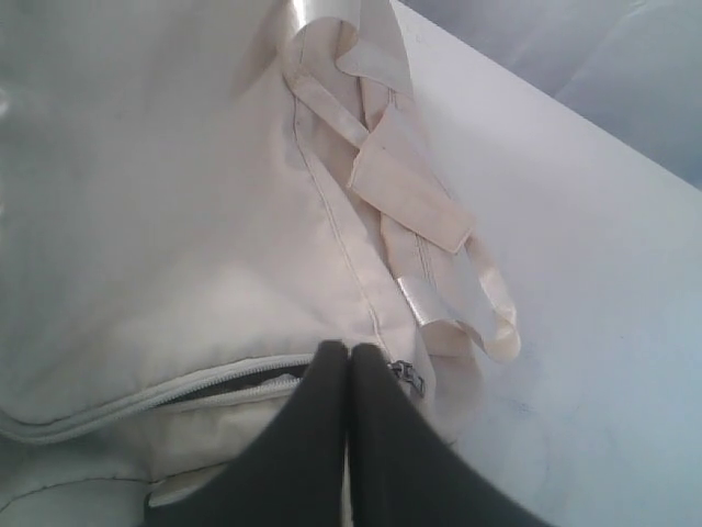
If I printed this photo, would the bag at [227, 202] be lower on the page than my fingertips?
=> no
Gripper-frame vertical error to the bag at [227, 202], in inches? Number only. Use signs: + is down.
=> 1.1
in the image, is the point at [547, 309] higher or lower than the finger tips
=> higher
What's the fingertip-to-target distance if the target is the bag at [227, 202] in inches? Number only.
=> 10.0
